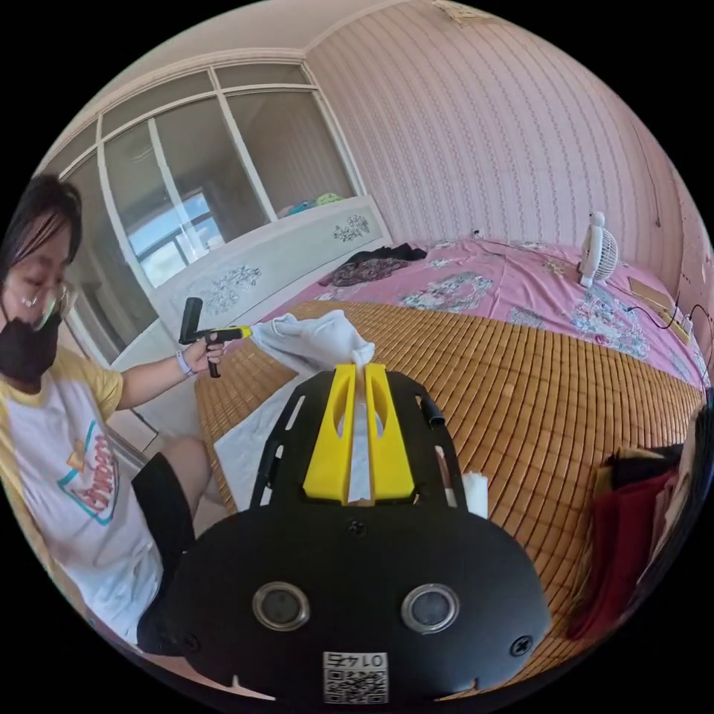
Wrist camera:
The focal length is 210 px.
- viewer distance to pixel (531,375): 37.6 centimetres
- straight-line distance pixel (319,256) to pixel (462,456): 154.7 centimetres
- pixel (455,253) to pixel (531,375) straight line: 109.1 centimetres
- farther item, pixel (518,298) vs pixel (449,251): Pixel (449,251)
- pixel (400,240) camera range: 178.2 centimetres
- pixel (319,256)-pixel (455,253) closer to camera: Pixel (455,253)
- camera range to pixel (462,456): 31.9 centimetres
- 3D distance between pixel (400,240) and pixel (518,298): 153.4 centimetres
